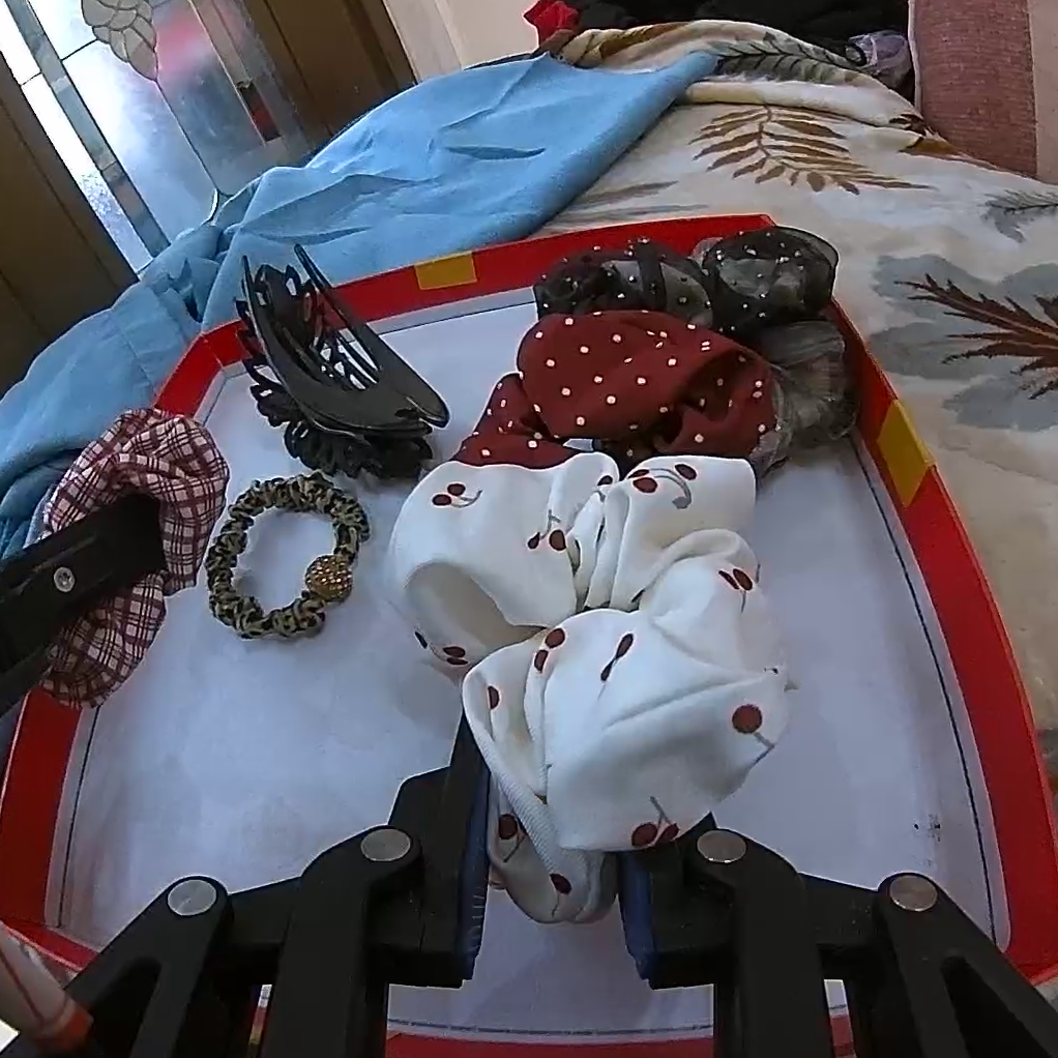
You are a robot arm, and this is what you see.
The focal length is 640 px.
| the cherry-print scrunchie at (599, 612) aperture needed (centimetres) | 5 |
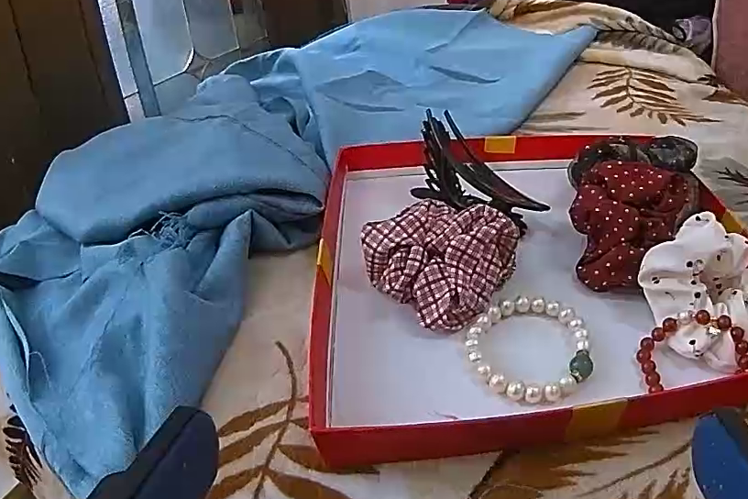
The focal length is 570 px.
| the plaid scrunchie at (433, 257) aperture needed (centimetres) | 7 |
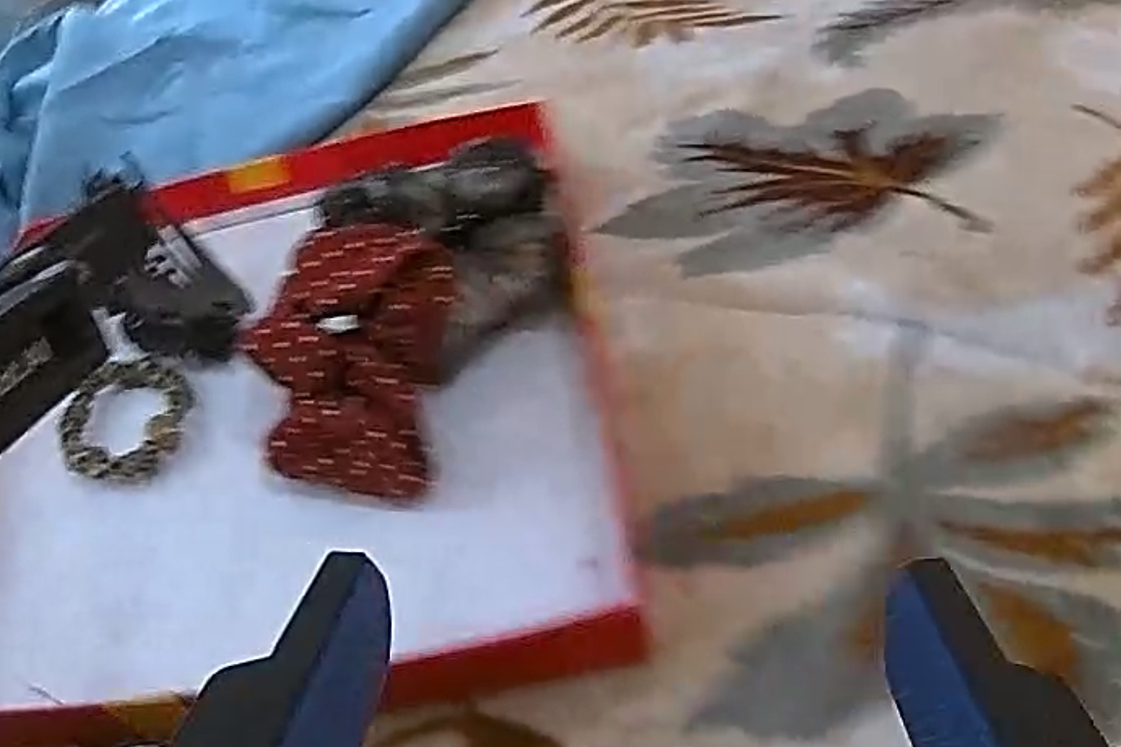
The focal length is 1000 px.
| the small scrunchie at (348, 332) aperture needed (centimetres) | 7 |
